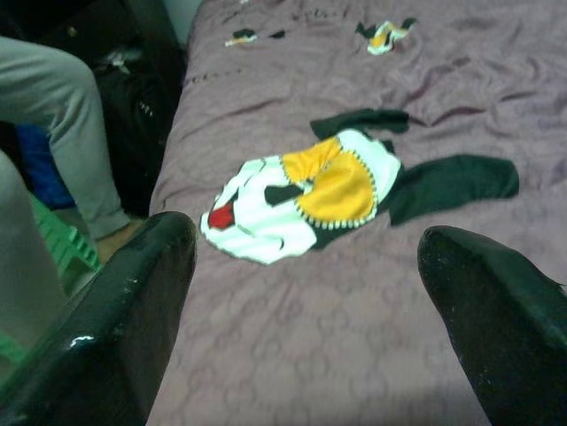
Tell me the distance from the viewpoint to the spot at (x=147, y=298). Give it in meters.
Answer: 0.066 m or so.
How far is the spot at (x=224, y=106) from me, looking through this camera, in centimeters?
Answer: Maybe 54.4 cm.
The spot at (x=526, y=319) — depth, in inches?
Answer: Maybe 2.4 in.
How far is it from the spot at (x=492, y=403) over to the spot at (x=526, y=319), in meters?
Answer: They're about 0.022 m apart.
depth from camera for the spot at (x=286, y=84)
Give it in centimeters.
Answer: 54.4 cm or so.
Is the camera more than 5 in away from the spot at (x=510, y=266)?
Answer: no
